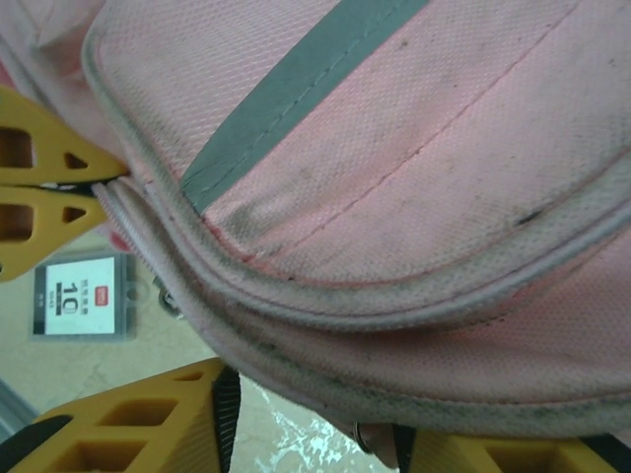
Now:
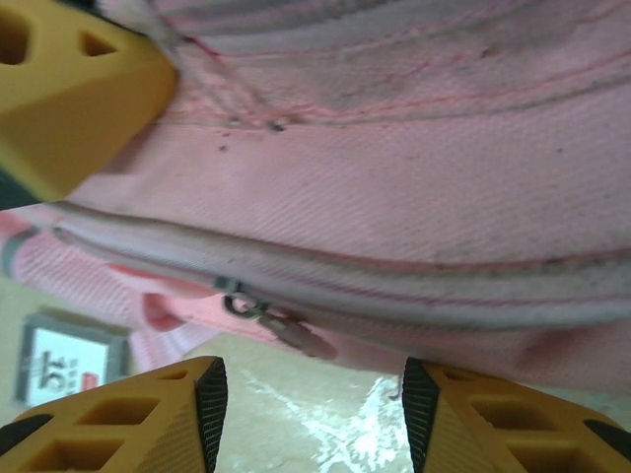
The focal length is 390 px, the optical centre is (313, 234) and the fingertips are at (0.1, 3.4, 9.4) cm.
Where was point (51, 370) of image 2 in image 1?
[65, 296]
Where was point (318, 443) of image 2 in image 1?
[281, 432]
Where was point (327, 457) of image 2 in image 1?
[286, 445]
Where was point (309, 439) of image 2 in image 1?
[274, 426]
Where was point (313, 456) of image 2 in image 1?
[274, 441]
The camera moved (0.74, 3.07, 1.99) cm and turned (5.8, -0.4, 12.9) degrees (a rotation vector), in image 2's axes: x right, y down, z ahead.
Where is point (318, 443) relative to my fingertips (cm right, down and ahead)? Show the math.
In image 1: (281, 432)
Lens distortion: small
Corrected for the turn = (281, 432) rotated by (-5.8, 0.4, -12.9) degrees = (334, 486)
Shift in y = 486 - 443 = 43 px
Pixels from centre = 486 - 234 = 252 px
Depth = (focal length × move down - pixels from centre × move ahead) / shift = (390 × 3.07 - 252 × 1.99) / 43 = (1197.3 - 501.48) / 43 = 695.82 / 43 = 16.2 cm
Right of the camera ≈ 0.2 cm
Down from the camera ≈ 8.8 cm
Offset = (right, down, depth) - fingertips = (0.2, 8.8, 16.2) - (0.1, 3.4, 9.4) = (0.1, 5.4, 6.8) cm
Would the fingertips close on that exact spot? no
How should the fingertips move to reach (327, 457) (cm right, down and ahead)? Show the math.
In image 1: (286, 445)
Lens distortion: small
Corrected for the turn = (286, 445) rotated by (-5.8, 0.4, -12.9) degrees = (343, 499)
Shift in y = 499 - 457 = 42 px
Pixels from centre = 499 - 234 = 265 px
Depth = (focal length × move down - pixels from centre × move ahead) / shift = (390 × 3.07 - 265 × 1.99) / 42 = (1197.3 - 527.35) / 42 = 669.95 / 42 = 16.0 cm
Right of the camera ≈ 0.6 cm
Down from the camera ≈ 9.3 cm
Offset = (right, down, depth) - fingertips = (0.6, 9.3, 16.0) - (0.1, 3.4, 9.4) = (0.5, 5.9, 6.6) cm
Would the fingertips close on that exact spot? no
